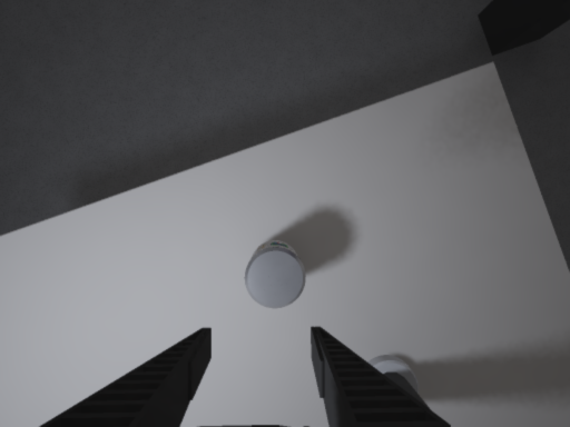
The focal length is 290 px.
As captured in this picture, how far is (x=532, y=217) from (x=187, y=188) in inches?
22.05

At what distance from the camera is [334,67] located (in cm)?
124.9

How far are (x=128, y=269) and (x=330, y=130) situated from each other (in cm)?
38.2

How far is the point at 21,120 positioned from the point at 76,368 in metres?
1.242

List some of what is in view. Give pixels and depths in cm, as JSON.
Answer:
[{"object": "can", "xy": [275, 275], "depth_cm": 34.4}]

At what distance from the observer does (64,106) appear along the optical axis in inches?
47.19

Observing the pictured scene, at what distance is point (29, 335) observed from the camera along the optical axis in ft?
1.432

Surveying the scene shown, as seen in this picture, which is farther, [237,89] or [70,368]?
[237,89]

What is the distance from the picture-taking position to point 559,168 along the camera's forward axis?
1.288m

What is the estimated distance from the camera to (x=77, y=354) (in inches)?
17.29

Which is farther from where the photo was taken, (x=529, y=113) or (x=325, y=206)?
(x=529, y=113)

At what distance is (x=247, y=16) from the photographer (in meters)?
1.235

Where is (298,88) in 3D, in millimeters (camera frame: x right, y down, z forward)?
(60, -540, 1241)

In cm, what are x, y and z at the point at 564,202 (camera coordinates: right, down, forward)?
(125.1, -4.7, 128.7)

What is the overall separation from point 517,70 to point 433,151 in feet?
4.135

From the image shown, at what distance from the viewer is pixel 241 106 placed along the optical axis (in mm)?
1230

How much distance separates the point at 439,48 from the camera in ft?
4.166
